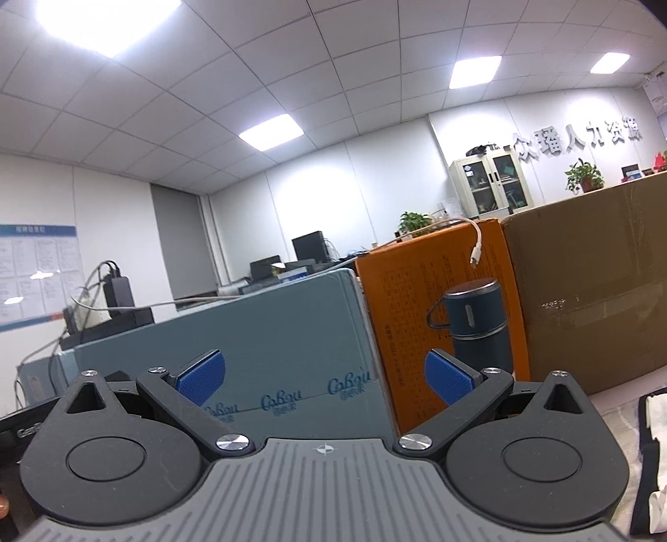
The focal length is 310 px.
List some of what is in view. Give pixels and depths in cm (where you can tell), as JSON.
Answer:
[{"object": "dark blue flask", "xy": [480, 325], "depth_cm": 27.7}, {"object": "white cable", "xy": [477, 247]}, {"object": "orange box", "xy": [434, 317]}, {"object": "brown cardboard box", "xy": [592, 292]}]

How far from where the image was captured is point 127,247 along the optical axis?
8.681 ft

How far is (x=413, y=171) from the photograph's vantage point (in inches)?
143.37

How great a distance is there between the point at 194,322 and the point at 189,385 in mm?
293

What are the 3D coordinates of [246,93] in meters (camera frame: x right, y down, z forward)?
(-0.655, -1.534, 2.242)

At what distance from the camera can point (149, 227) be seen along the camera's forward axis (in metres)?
2.995

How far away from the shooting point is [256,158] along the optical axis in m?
3.626

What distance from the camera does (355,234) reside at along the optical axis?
3.865m

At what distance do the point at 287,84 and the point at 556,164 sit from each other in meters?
3.587

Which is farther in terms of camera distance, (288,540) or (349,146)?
(349,146)

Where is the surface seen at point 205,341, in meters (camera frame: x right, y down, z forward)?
(-0.148, 0.082, 0.362)

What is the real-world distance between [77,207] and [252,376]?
287.0 centimetres

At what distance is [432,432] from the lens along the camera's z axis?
2.36 inches

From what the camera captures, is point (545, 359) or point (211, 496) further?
point (545, 359)

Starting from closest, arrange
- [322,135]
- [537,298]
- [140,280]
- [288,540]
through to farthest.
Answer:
[288,540] → [537,298] → [140,280] → [322,135]

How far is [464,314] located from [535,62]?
12.994 feet

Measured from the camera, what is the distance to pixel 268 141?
3.255 m

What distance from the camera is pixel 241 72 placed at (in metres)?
1.930
